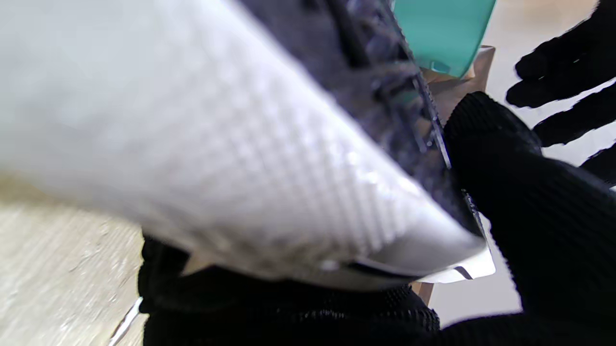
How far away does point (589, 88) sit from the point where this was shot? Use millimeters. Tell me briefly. Point (589, 88) is at a depth of 177 mm.
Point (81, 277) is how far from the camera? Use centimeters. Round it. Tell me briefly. The distance between the lens and point (81, 277) is 12 cm.
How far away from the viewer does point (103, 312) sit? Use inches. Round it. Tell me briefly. The z-distance from the camera to point (103, 312) is 5 in.
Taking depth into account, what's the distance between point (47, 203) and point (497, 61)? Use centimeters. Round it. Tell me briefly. Measured in 3D, the distance from point (47, 203) to point (497, 61) is 78 cm.
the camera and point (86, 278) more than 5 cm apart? Yes.
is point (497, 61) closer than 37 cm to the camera No.
